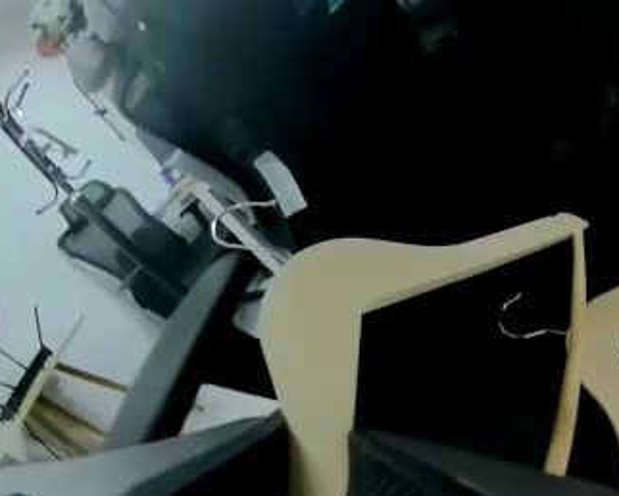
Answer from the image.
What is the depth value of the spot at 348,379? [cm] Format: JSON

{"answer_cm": 10.5}

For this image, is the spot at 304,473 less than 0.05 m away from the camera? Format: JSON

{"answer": false}

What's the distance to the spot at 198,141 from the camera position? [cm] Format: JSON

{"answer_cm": 72.1}

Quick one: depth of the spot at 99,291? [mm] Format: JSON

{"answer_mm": 1325}

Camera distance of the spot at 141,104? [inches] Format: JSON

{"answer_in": 25.2}

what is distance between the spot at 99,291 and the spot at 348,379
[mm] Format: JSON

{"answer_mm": 1665}

